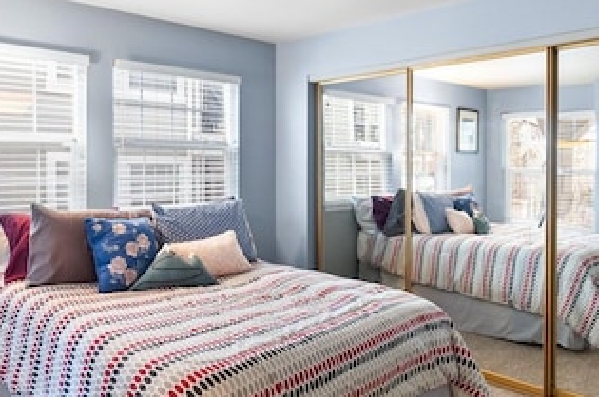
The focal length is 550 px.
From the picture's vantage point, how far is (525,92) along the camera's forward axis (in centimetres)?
339

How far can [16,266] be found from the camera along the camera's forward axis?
2.86m

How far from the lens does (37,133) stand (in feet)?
10.6

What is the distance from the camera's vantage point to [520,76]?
11.1 feet

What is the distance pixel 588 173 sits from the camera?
3.18 meters

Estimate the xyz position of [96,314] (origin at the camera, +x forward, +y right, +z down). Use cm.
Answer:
(231, -87, 48)

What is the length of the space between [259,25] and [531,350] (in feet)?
9.29

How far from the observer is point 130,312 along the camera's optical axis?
2.36 m

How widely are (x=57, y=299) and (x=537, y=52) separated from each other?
2.94 m

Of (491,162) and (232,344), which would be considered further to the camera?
(491,162)

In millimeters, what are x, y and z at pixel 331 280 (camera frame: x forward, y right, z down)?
(3023, 164, 433)

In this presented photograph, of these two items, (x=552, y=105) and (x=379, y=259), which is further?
(x=379, y=259)

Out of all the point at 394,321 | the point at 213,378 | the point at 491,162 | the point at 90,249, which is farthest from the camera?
the point at 491,162

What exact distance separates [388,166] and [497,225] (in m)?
0.86

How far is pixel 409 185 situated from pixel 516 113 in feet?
2.87

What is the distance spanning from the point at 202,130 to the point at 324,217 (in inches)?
47.8

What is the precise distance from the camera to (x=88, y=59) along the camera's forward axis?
3.42 m

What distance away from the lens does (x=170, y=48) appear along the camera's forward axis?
391 cm

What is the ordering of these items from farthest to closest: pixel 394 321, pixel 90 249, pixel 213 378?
pixel 90 249 → pixel 394 321 → pixel 213 378

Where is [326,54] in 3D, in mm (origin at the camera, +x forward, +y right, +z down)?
(4301, 200, -1156)

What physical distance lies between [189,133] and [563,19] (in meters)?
2.57

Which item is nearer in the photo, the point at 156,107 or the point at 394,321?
the point at 394,321

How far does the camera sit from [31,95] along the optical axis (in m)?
3.22
